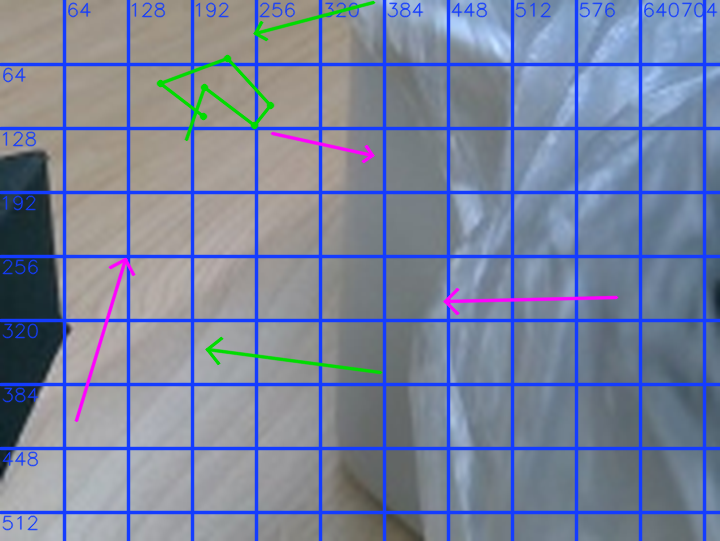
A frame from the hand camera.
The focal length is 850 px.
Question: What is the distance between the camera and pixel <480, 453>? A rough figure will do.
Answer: 9 cm

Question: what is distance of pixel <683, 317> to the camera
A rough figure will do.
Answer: 8 cm

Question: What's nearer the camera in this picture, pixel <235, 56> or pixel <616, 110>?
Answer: pixel <616, 110>

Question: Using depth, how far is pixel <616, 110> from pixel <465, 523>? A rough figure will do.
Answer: 4 cm

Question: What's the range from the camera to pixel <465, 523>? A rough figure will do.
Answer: 9 cm

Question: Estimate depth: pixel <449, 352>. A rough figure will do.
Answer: 9 cm

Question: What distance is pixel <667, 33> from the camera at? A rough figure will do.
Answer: 9 cm

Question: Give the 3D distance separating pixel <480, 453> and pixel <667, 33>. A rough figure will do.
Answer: 5 cm

